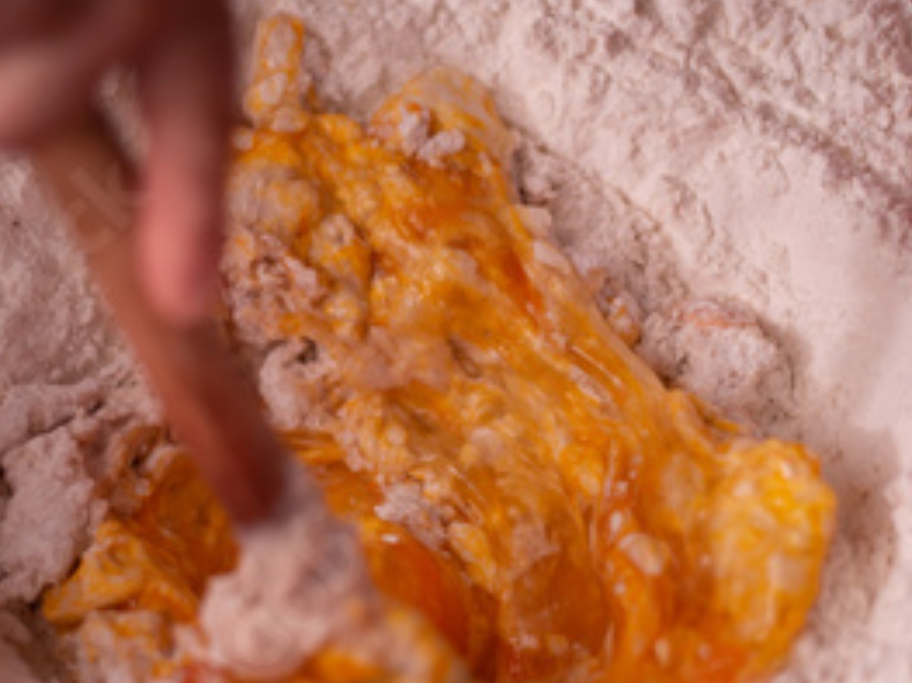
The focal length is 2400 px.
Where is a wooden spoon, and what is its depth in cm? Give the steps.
Position in the image: (157, 344)
Opposite edges: (57, 133), (268, 514)
Span in pixels = sqrt((268 - 57)^2 + (514 - 133)^2) = 436 px
Physical span ≈ 8.5 cm
Distance = focal length * physical span / span in pixels = 2400 * 8.5 / 436 = 46.8 cm
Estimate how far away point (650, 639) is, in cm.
53.9
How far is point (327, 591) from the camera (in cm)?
50.4
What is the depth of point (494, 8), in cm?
62.6
